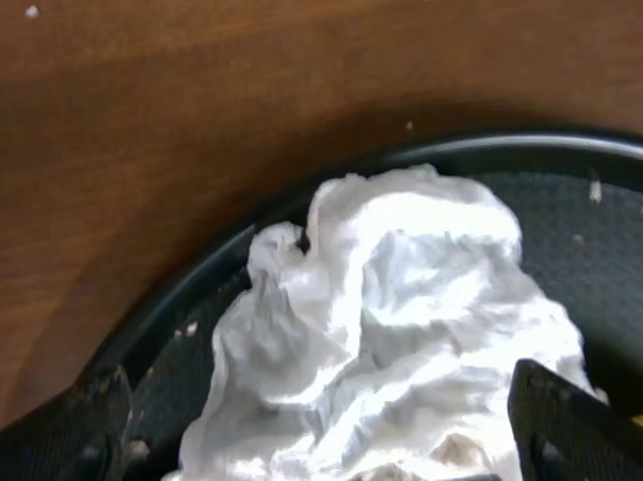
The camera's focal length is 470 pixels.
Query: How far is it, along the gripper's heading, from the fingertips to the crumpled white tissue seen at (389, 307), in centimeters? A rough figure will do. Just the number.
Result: 5
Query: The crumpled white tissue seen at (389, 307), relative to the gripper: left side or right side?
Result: right
